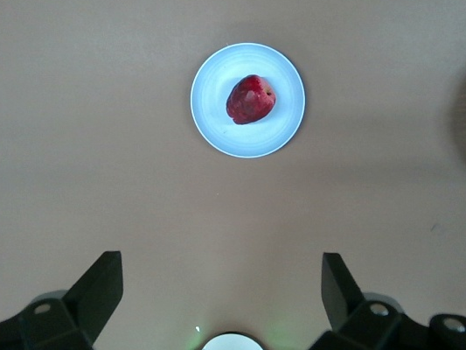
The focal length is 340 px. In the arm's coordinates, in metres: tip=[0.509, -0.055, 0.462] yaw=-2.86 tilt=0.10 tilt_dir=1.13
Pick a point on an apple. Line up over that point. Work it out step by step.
Apple: pixel (251, 99)
Spot straight below the gripper: (254, 137)
Error right in the image ≈ -0.002 m
Error up in the image ≈ 0.071 m
Image right, in the arm's axes = (cos(yaw), sin(yaw)) = (cos(-2.86), sin(-2.86)) = (-0.961, -0.278)
Image up, in the arm's axes = (-sin(yaw), cos(yaw)) = (0.278, -0.961)
Move = error right · image right + error up · image up = -0.002 · (-0.961, -0.278) + 0.071 · (0.278, -0.961) = (0.022, -0.068) m
New position = tip + move = (0.509, -0.055) + (0.022, -0.068) = (0.531, -0.123) m
Distance to move = √(0.022² + (-0.068)²) = 0.071 m
Lined up to begin with (within 0.02 m)? 0.071 ≥ 0.02, so no
